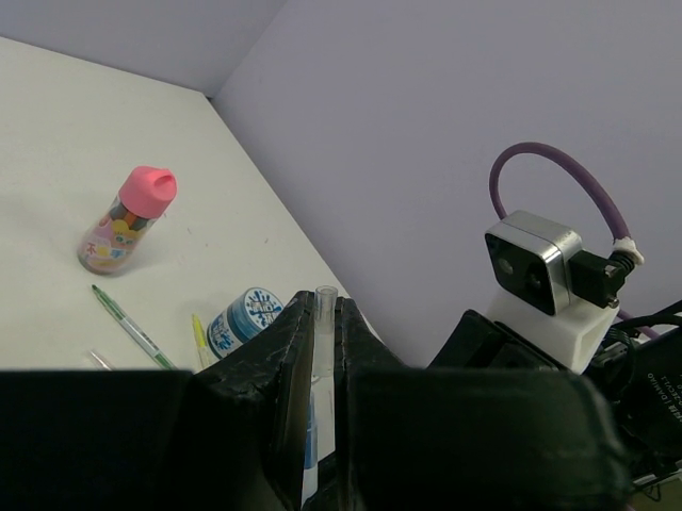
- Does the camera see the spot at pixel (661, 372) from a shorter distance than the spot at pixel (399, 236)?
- Yes.
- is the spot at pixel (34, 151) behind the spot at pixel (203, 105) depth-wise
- No.
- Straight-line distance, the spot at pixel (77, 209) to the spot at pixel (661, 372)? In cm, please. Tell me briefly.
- approx 52.4 centimeters
